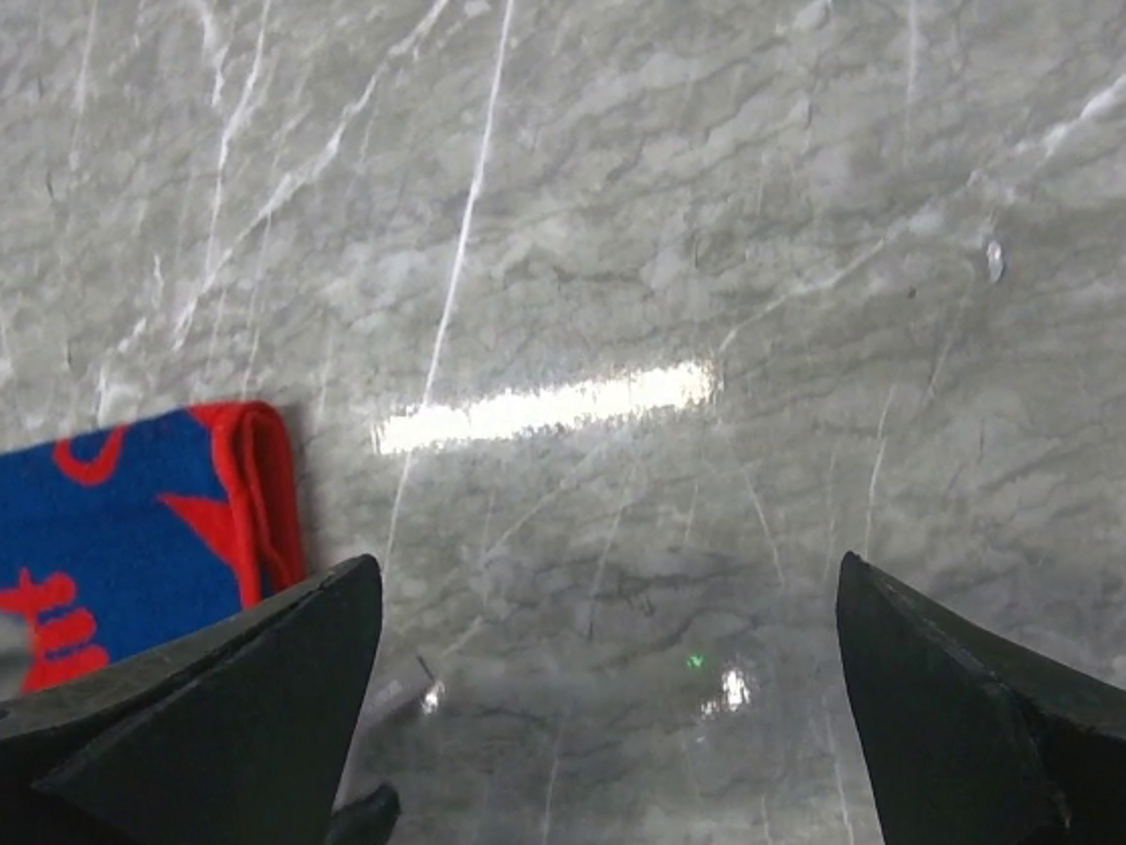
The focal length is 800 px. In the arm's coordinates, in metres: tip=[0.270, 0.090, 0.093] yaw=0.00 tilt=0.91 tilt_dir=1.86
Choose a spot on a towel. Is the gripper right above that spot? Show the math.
Towel: pixel (124, 536)
Going straight down, the gripper lands at: (720, 538)
Error right in the picture ≈ -0.215 m
Error up in the picture ≈ -0.004 m
Picture right, in the arm's axes = (cos(yaw), sin(yaw)) = (cos(0.00), sin(0.00)) = (1.000, 0.000)
Picture up, in the arm's axes = (-sin(yaw), cos(yaw)) = (0.000, 1.000)
Move = error right × picture right + error up × picture up = -0.215 × (1.000, 0.000) + (-0.004) × (0.000, 1.000) = (-0.215, -0.004) m
New position = tip + move = (0.270, 0.090) + (-0.215, -0.004) = (0.055, 0.086) m
Distance to move = √((-0.215)² + (-0.004)²) = 0.215 m
Lined up (within 0.02 m)? 0.215 ≥ 0.02, so no
